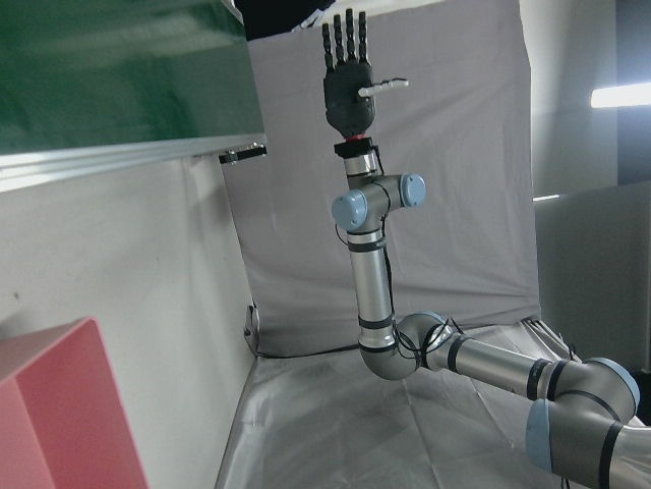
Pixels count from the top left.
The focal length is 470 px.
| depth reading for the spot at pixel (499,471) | 860 mm |
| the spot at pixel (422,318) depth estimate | 1012 mm |
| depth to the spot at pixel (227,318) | 1125 mm |
